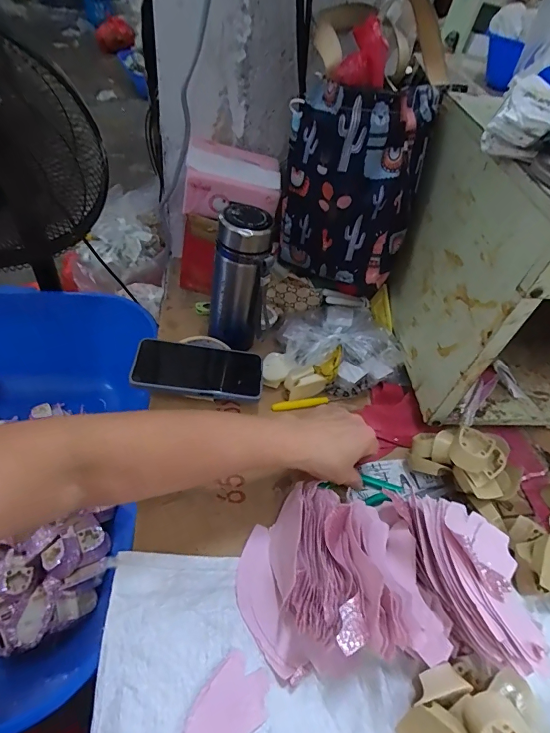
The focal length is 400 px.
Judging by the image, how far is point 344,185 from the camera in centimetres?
45.9

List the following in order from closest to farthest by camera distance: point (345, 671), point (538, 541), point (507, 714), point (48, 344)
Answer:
point (507, 714)
point (345, 671)
point (538, 541)
point (48, 344)

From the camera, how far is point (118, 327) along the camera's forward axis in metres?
0.72

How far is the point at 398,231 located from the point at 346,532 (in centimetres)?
37.7

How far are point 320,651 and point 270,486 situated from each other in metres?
0.16

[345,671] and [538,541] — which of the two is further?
[538,541]

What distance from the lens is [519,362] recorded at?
57.6cm

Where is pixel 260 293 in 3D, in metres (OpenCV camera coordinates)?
(-0.019, -0.094, 0.508)

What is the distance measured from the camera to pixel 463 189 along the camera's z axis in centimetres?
43.2

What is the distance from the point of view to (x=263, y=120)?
0.56m

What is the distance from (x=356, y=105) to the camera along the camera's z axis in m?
0.41

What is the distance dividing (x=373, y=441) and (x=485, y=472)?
0.415 feet

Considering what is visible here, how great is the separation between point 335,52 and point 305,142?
95 mm

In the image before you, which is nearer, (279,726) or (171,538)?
(279,726)

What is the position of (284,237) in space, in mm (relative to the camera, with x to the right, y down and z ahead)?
(13, -179, 549)

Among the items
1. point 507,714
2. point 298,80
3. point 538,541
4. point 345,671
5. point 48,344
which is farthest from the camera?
point 48,344

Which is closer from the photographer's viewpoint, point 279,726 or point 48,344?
point 279,726

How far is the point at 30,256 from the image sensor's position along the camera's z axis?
603mm

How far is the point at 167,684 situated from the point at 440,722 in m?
0.22

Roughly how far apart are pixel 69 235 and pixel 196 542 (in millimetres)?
468

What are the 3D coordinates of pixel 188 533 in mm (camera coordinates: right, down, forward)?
(-90, 173, 409)

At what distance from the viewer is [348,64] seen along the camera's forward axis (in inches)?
15.50

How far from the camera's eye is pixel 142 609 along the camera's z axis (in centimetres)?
35.8
